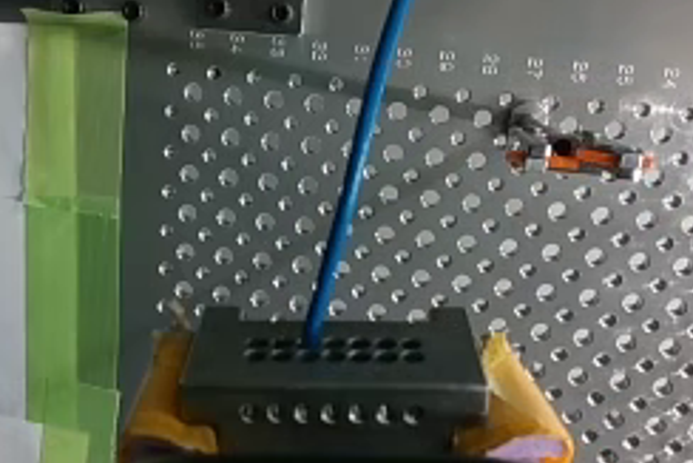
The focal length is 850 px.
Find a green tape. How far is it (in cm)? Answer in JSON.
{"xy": [78, 41], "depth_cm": 41.8}
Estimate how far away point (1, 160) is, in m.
0.437
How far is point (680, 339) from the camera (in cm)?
41.0
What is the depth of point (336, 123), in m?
0.413
